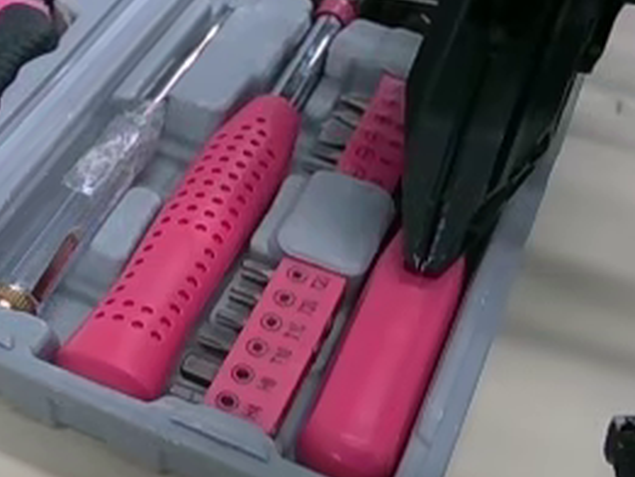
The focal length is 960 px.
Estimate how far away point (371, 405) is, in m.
0.185
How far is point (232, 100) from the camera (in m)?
0.242
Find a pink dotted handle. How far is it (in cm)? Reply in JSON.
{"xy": [130, 346], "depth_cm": 19.1}
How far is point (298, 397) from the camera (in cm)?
19.7
